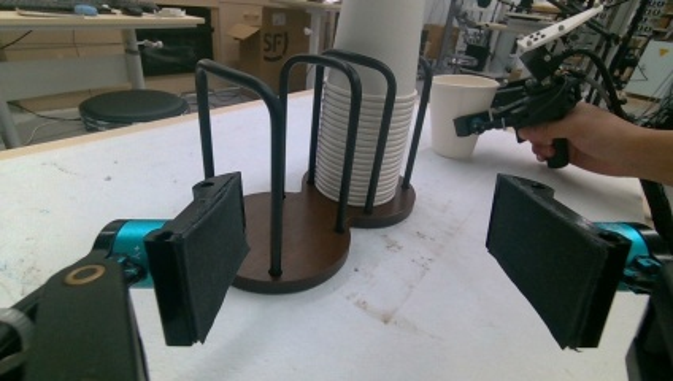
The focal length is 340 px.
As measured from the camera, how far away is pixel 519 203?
3.58 inches

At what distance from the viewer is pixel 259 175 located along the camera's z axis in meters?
0.35

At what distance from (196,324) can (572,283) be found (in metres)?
0.08

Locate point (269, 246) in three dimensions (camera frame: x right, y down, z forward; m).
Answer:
(-0.045, 0.039, 0.235)

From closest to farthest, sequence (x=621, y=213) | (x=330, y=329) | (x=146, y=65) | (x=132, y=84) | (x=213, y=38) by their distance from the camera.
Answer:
1. (x=330, y=329)
2. (x=621, y=213)
3. (x=132, y=84)
4. (x=146, y=65)
5. (x=213, y=38)

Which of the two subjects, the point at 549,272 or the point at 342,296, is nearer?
the point at 549,272

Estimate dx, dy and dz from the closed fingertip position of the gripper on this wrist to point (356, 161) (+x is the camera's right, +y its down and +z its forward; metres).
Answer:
(0.006, -0.029, 0.158)

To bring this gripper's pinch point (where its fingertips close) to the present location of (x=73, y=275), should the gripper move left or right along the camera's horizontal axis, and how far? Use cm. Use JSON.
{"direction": "left", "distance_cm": 5.9}

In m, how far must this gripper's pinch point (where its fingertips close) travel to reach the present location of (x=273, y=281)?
0.12

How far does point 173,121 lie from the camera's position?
0.46m

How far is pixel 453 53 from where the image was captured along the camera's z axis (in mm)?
4512

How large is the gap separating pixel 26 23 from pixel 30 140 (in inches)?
30.98

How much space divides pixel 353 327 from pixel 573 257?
0.15 m

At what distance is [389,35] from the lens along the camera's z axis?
0.23m

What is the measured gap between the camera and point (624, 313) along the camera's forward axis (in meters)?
0.23

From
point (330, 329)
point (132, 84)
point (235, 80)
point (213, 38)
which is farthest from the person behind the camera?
point (213, 38)

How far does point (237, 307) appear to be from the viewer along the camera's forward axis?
0.20m

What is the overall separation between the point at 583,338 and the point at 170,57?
9.570 feet

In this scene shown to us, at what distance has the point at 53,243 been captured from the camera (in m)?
0.23

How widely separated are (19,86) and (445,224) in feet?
6.79

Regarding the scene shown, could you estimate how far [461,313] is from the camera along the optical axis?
21.5 cm

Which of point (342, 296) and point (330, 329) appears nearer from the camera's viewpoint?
point (330, 329)

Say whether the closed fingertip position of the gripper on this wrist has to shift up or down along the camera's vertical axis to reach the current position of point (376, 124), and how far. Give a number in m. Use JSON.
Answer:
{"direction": "up", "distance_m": 0.055}

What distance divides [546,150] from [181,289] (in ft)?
1.49

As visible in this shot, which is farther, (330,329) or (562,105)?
(562,105)

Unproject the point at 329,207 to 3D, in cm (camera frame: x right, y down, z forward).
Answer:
(-0.5, 1.5, 28.7)

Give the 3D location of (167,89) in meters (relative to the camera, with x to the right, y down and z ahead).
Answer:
(-1.267, -0.753, 2.584)
